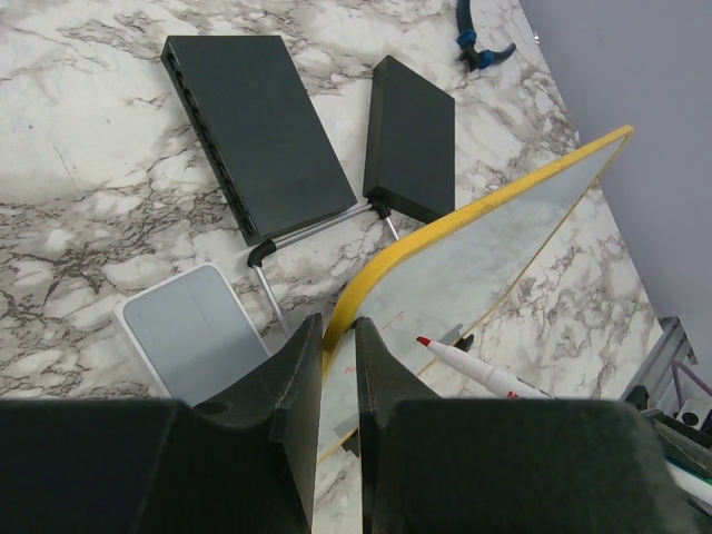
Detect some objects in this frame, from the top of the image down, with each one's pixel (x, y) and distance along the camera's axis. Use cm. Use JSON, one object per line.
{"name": "blue handled pliers", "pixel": [467, 37], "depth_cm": 56.7}
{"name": "black rectangular box", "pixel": [275, 165], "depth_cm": 33.6}
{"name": "black rectangular box", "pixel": [409, 165], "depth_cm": 42.3}
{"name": "red tipped white marker", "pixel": [501, 383], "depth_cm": 16.5}

